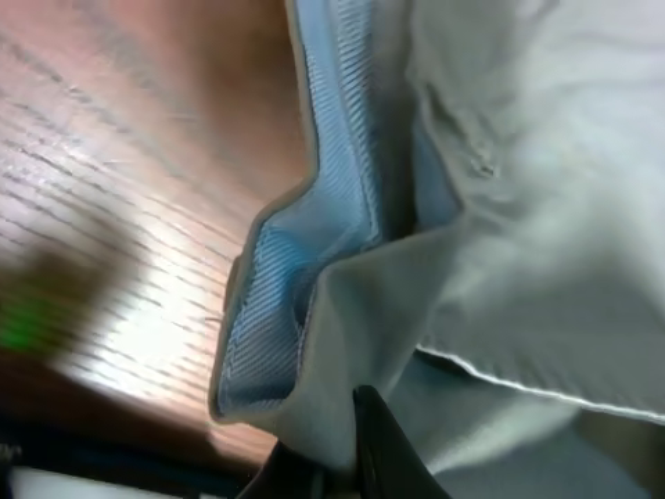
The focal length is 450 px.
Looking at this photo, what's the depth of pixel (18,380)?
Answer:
18 cm
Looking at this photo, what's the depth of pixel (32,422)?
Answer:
19 cm
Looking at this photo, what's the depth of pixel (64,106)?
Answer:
15 cm
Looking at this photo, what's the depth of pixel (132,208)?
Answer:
17 cm
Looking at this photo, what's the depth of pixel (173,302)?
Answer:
18 cm
